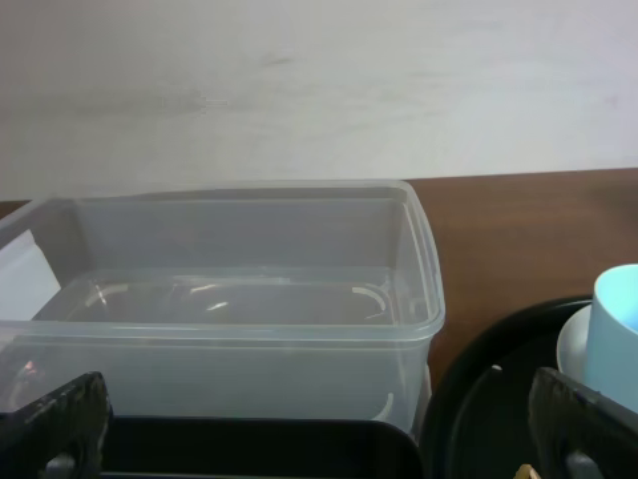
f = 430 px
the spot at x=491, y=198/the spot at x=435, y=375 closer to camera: The spot at x=435, y=375.
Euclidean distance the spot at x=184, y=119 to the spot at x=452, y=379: 47 cm.
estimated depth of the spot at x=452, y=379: 29 cm.
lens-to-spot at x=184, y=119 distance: 58 cm.
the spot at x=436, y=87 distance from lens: 57 cm.
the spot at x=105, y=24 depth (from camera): 52 cm.
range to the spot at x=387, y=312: 38 cm.
